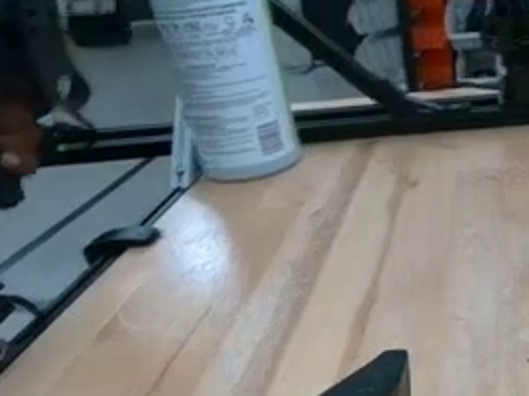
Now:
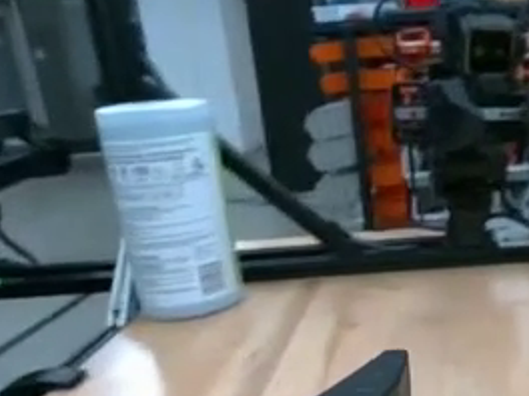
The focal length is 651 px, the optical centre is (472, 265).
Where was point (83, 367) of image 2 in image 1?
[155, 225]
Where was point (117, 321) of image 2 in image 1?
[181, 182]
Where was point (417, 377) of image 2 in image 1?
[481, 232]
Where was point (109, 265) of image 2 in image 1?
[167, 127]
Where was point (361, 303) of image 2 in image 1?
[420, 162]
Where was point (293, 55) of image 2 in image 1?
out of view
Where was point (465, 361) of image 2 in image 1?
[528, 217]
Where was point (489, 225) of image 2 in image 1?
out of view
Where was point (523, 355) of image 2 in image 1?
out of view
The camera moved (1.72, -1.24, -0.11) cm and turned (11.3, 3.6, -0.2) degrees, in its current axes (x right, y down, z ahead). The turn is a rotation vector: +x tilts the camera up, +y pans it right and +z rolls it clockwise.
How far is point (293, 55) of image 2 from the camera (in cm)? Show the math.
In image 1: out of view, so can't triangulate
Estimated depth ~ 374.7 cm
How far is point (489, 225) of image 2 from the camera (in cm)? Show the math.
In image 1: out of view, so can't triangulate
Estimated depth ~ 76.9 cm
